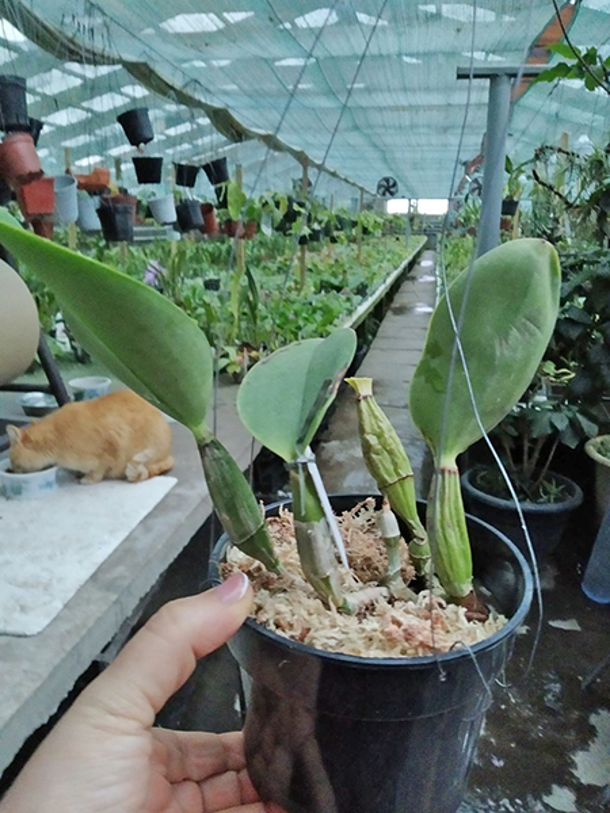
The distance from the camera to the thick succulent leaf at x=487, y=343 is 40 cm.
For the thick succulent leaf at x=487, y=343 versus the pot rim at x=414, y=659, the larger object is the pot rim.
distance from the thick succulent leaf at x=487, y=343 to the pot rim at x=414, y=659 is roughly 14 cm
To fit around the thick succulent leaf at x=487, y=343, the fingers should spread 5 cm.
